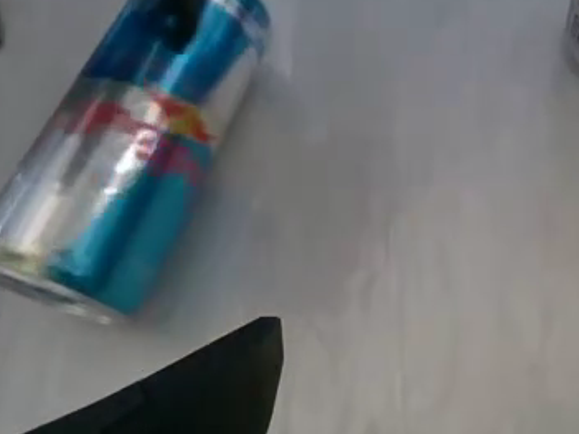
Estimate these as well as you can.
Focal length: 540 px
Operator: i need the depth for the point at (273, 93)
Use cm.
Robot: 23.6 cm.
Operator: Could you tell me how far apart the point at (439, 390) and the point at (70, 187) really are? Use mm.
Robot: About 129 mm apart.
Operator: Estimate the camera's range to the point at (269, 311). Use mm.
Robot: The camera is 190 mm from the point at (269, 311).
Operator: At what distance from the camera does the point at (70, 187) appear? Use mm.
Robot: It's about 174 mm away.
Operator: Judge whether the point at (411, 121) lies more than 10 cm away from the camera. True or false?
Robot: True
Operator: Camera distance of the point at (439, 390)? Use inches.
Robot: It's 6.3 in away.
